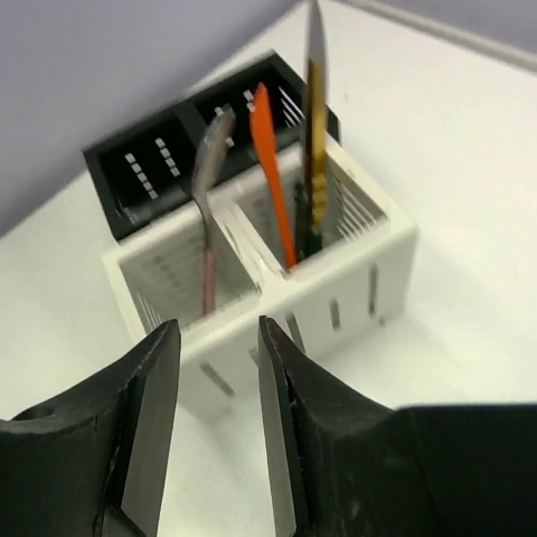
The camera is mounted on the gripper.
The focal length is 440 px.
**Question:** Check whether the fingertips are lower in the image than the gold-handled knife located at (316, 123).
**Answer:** Yes.

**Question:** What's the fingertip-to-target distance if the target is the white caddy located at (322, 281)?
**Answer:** 127 mm.

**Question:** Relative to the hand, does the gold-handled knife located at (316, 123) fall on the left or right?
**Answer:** Right.

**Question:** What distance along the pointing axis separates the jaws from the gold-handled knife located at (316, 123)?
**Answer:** 183 mm.

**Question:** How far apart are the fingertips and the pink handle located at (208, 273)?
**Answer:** 197 mm.

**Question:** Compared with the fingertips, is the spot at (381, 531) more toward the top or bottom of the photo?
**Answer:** Bottom.

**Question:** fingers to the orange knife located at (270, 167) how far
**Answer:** 182 mm.

